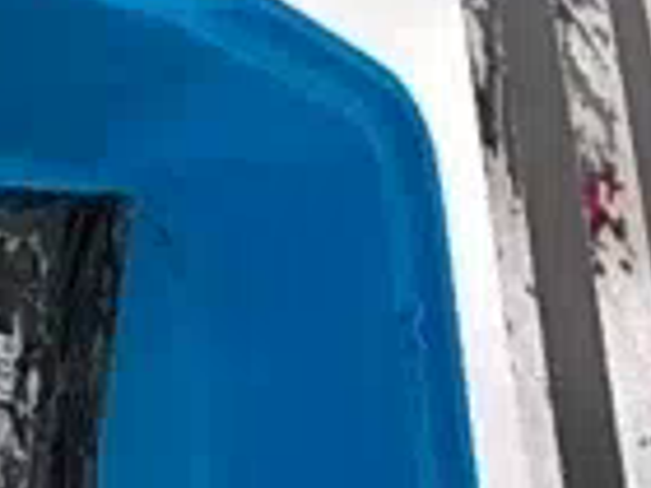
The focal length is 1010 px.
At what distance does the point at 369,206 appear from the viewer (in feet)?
0.91

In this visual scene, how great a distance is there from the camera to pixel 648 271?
2.88 m

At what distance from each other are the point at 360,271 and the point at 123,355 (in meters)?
0.07

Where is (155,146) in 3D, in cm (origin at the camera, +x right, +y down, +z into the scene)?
(-4.6, -2.6, 27.1)

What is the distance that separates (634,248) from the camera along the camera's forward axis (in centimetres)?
284.2

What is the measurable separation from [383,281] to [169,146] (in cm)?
6.7

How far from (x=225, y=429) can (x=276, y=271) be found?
46 mm

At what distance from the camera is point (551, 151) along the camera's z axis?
256.4 cm

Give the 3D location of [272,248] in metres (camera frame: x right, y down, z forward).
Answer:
(-0.016, 0.002, 0.285)

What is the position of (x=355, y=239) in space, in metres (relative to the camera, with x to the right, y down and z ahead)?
(0.007, -0.001, 0.277)

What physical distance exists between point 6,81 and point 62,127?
0.03m

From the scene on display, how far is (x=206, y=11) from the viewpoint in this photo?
0.24 metres

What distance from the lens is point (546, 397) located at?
2.20 meters

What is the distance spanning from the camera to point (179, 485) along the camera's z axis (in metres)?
0.27

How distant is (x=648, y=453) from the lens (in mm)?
2557

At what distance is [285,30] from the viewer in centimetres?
25.4
